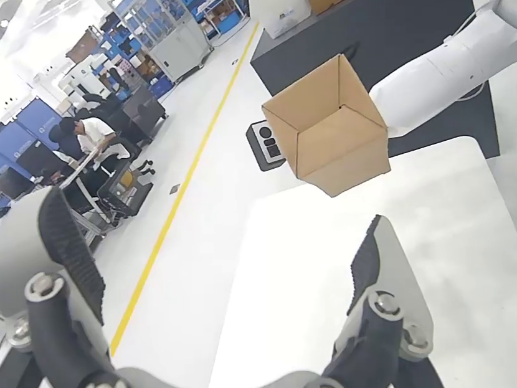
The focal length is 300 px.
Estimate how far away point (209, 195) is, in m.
2.54
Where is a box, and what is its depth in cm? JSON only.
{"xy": [326, 123], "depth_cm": 25.9}
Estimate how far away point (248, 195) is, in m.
2.21
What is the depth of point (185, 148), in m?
3.65
